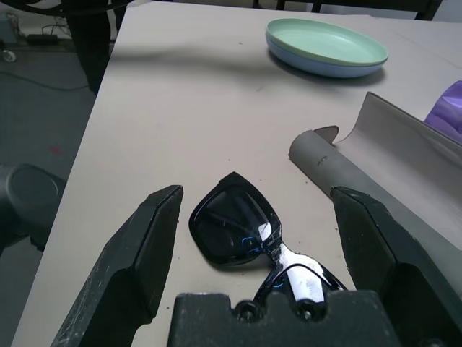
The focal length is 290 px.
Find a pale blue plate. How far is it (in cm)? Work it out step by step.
Location: (325, 69)
Edge pixels: (270, 50), (371, 73)
Size in pixels = sqrt((371 - 270)**2 + (73 - 50)**2) = 104 px
Real size ~ 14.5 cm
Distance from the camera = focal length * real size / size in pixels = 290 * 14.5 / 104 = 40.4 cm
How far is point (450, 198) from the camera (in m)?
0.219
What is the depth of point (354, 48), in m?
0.465
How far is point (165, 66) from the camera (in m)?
0.360
